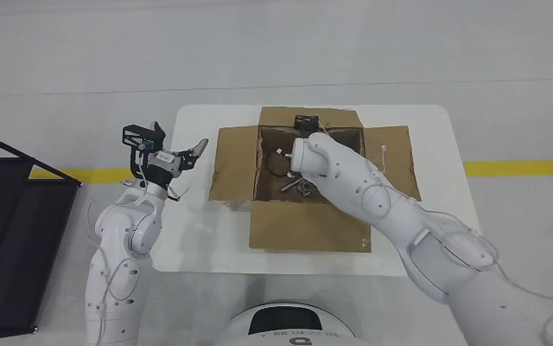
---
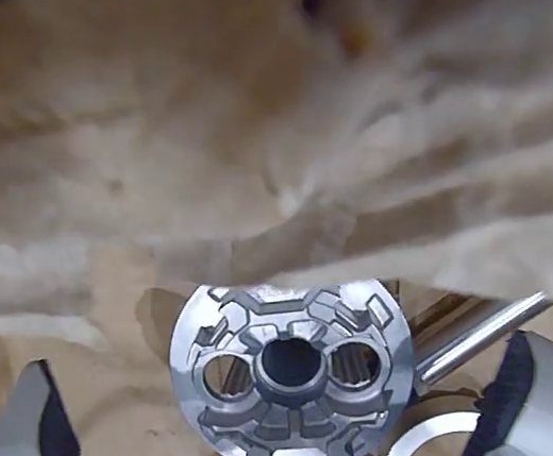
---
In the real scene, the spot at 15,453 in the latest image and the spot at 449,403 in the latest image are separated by twelve centimetres, point to point.
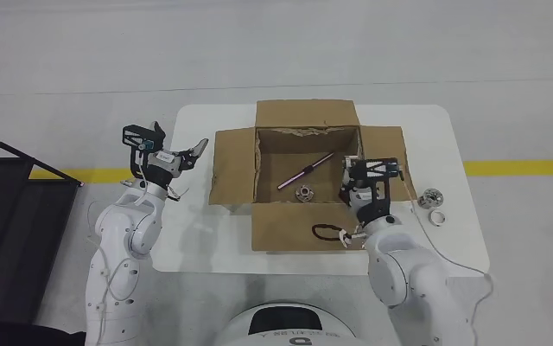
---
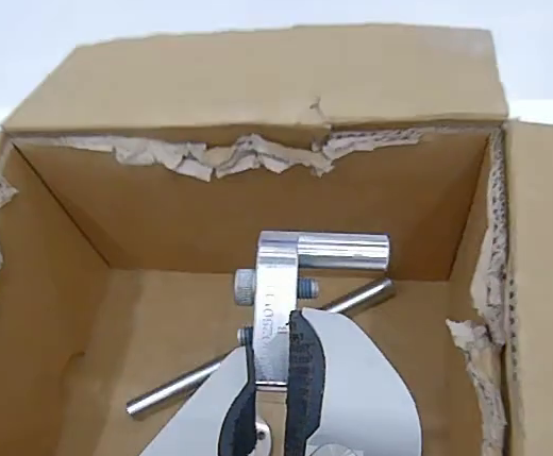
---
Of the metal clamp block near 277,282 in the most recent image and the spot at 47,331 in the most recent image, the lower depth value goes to the metal clamp block near 277,282 in the most recent image.
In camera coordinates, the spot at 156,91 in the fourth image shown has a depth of thirty-five centimetres.
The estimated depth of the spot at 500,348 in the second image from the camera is sixteen centimetres.
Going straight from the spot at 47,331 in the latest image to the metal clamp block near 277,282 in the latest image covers twenty-nine centimetres.
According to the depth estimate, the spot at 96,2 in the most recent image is one hundred ninety-eight centimetres from the camera.
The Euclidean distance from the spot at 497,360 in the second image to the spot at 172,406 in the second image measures eleven centimetres.
